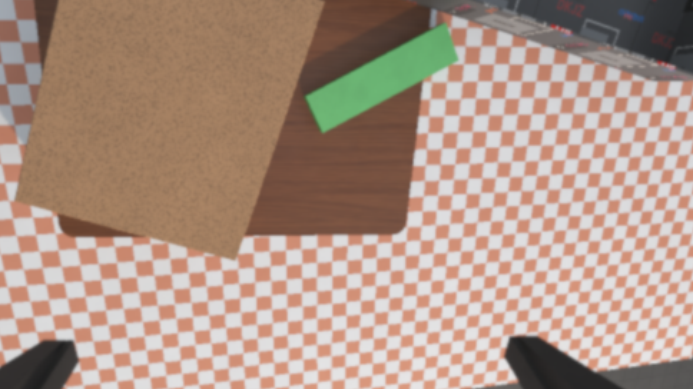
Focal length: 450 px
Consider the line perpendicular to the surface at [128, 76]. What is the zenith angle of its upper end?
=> about 0°
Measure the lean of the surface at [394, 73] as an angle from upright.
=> about 90°
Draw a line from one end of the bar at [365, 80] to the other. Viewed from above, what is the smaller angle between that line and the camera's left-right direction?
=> about 25°
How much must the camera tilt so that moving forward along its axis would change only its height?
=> about 20°
